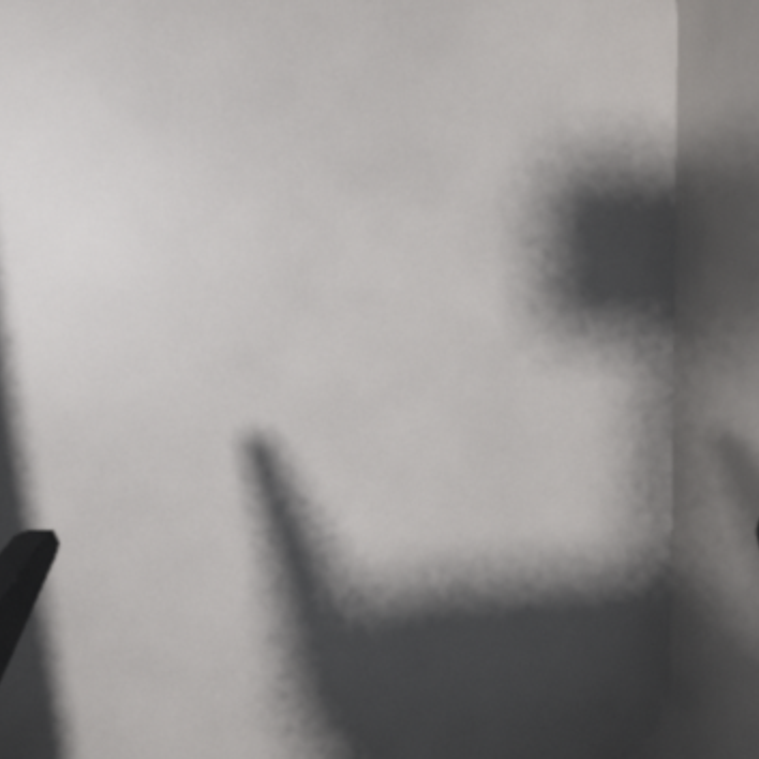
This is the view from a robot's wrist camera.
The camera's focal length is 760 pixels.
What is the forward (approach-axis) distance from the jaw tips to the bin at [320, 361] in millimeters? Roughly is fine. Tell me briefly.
Approx. 71 mm.

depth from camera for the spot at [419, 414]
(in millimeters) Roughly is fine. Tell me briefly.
It's 192 mm away.

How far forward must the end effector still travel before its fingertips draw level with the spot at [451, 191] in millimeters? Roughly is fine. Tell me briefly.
Something like 95 mm.

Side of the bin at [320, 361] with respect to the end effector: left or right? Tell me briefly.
Left, I think.

